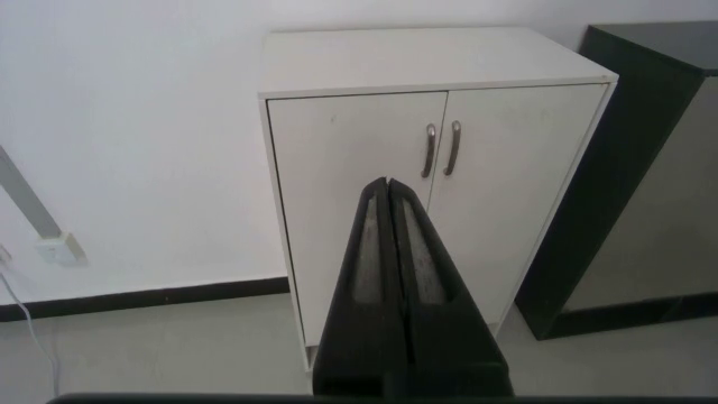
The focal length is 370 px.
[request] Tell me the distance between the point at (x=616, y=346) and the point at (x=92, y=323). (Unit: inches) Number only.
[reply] 57.7
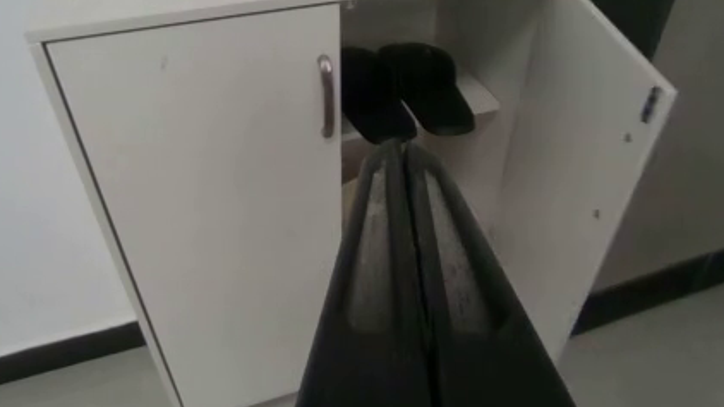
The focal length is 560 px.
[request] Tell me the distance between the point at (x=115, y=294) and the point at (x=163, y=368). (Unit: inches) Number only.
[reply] 13.1
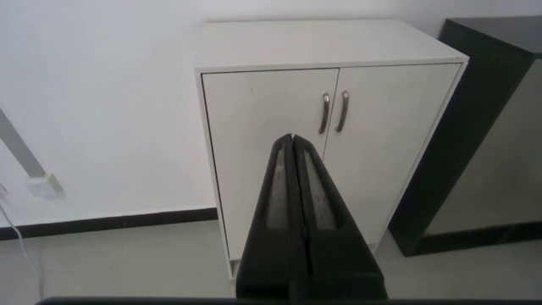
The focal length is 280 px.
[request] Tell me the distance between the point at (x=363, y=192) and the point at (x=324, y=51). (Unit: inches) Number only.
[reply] 15.1
